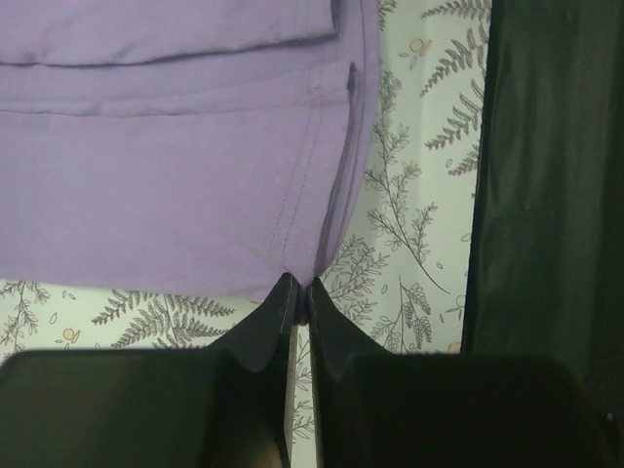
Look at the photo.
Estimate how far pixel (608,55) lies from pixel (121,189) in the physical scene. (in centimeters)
28.2
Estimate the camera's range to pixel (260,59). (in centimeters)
21.6
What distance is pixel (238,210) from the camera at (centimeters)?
21.5
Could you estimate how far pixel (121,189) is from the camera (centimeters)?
22.9
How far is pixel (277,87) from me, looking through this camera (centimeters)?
21.3
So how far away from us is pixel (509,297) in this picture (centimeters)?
21.4
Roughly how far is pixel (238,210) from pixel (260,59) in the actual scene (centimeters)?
8.6
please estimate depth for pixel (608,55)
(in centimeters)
20.2
